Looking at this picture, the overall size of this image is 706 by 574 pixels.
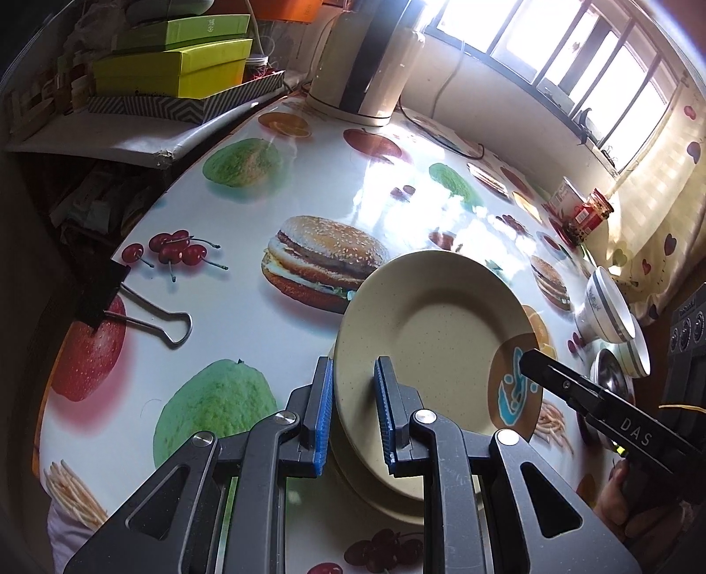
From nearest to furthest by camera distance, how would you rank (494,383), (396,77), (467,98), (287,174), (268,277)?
(494,383)
(268,277)
(287,174)
(396,77)
(467,98)

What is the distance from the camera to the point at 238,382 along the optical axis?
135mm

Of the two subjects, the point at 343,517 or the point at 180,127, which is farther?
the point at 180,127

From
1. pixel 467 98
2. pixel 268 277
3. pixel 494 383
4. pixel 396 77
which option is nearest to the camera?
pixel 494 383

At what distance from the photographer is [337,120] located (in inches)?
13.22

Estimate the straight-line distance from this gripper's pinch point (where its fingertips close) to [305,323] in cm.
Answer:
4.8

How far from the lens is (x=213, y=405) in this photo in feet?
0.404

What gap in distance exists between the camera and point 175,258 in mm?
158

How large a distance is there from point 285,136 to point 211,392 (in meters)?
0.278

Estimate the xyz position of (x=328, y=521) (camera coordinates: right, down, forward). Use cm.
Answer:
(-1.2, 12.0, 10.8)

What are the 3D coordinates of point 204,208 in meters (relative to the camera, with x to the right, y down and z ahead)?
(-0.117, -0.070, 0.186)

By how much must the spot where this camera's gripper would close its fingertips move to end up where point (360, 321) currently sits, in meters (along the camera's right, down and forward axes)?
(0.005, -0.022, 0.000)

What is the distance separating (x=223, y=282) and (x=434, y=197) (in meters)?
0.248

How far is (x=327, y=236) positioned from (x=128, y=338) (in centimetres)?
16.1

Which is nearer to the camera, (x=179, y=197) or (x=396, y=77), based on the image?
(x=179, y=197)

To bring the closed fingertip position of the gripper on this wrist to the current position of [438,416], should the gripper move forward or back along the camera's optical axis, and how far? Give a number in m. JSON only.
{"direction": "back", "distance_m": 0.053}

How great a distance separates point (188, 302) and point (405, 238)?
182 millimetres

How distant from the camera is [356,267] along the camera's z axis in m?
0.201

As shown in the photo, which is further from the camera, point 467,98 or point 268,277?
point 467,98

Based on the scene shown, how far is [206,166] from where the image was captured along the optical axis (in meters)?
0.209

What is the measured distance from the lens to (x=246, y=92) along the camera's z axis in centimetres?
29.4

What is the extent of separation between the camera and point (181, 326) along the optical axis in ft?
0.453

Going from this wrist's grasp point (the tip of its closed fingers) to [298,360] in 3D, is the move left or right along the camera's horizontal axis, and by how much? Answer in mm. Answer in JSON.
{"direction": "left", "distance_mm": 30}

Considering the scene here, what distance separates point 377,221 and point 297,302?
0.111 metres

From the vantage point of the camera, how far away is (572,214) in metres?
0.439

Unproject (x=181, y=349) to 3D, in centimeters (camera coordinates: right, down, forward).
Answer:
(-9.8, 3.0, 13.2)

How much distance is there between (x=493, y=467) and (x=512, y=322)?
128 mm
